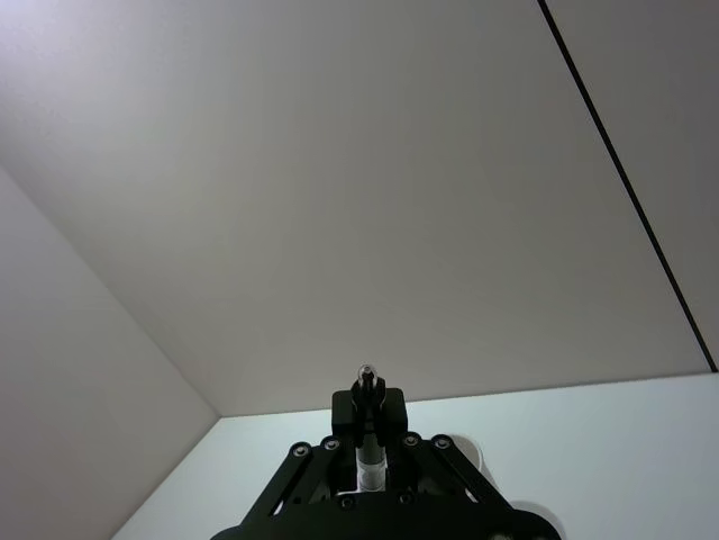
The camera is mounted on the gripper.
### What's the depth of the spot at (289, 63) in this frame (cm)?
The camera is 43.4 centimetres from the spot at (289, 63).

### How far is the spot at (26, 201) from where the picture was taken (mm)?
The depth is 825 millimetres.

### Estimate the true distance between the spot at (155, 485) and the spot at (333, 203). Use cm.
Straight line: 72.3 centimetres.

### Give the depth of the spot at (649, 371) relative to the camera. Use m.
Approximately 0.442 metres.

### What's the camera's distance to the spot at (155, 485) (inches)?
I'd say 34.3 inches.

